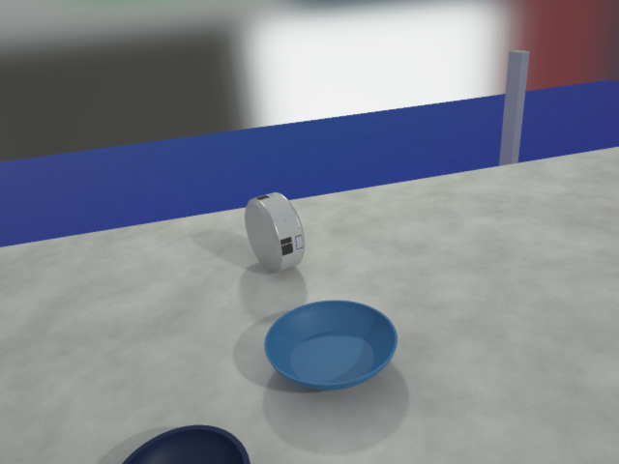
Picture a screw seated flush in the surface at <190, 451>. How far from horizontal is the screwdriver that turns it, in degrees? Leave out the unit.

45

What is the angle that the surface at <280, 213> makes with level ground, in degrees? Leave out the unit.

39

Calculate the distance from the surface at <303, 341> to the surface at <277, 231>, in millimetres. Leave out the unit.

125

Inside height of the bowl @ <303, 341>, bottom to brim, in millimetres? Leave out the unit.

20

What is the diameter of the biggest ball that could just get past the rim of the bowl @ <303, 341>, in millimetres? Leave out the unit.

101

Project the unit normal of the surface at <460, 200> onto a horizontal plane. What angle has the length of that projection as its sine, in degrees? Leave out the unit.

0

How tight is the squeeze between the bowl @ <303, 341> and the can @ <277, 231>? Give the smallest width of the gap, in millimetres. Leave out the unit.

84

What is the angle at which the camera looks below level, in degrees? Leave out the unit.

25

